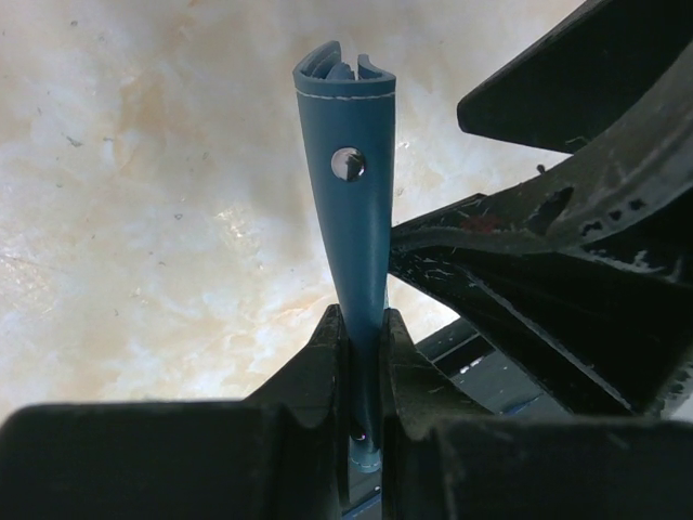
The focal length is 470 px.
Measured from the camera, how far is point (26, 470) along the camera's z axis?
0.102 feet

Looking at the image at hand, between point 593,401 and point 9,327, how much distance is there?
219 millimetres

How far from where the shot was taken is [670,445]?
3.0 centimetres

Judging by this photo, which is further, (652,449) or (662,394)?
(662,394)

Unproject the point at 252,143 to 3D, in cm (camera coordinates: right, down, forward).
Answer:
(-3.9, -4.9, 19.9)

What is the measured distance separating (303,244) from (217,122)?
6.7cm

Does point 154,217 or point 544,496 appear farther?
point 154,217

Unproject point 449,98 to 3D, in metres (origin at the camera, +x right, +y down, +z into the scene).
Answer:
(0.049, -0.076, 0.218)

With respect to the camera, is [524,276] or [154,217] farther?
[154,217]

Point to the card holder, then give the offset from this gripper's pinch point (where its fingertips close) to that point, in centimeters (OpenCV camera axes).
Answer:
(353, 217), offset (-0.5, -2.8, -5.3)

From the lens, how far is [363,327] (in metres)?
0.110

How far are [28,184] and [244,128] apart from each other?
0.083 meters

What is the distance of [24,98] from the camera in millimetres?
167

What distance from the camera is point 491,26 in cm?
20.9

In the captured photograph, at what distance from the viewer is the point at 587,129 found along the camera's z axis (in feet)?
0.445

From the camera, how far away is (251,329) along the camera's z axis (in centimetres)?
23.7

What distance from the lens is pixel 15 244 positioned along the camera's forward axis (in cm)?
18.7

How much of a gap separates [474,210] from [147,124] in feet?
0.459
